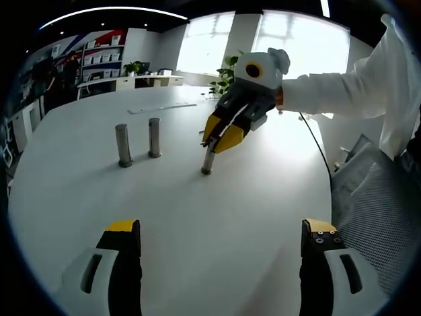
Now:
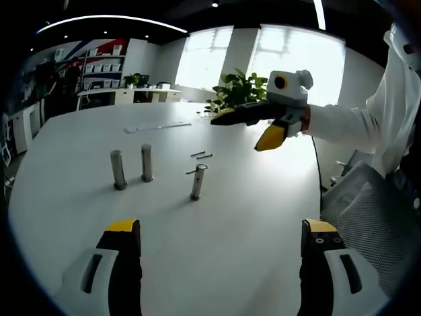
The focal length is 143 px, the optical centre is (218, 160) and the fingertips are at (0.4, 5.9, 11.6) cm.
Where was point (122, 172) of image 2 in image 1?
[128, 148]
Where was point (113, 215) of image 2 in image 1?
[118, 194]
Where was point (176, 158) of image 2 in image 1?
[184, 134]
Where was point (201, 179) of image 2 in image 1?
[214, 152]
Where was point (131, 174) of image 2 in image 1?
[137, 152]
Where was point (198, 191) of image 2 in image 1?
[210, 164]
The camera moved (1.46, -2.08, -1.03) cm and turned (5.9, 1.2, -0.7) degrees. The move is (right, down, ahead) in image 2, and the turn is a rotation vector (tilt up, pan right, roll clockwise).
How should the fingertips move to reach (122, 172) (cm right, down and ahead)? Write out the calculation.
Match in image 1: (128, 148)
Lens distortion: too large to triangulate
Depth ≈ 19.7 cm
Right of the camera ≈ -15.7 cm
Down from the camera ≈ 2.0 cm
Offset = (right, down, depth) - fingertips = (-15.7, 2.0, 19.7) - (0.4, 5.9, 11.6) = (-16.1, -3.9, 8.1) cm
Would closing now pinch that exact spot? no
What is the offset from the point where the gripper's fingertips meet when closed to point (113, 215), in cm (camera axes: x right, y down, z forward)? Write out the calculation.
Match in image 1: (118, 194)
Lens distortion: too large to triangulate
Depth ≈ 15.3 cm
Right of the camera ≈ -14.9 cm
Down from the camera ≈ 7.9 cm
Offset = (right, down, depth) - fingertips = (-14.9, 7.9, 15.3) - (0.4, 5.9, 11.6) = (-15.3, 2.0, 3.7) cm
Would closing now pinch that exact spot? no
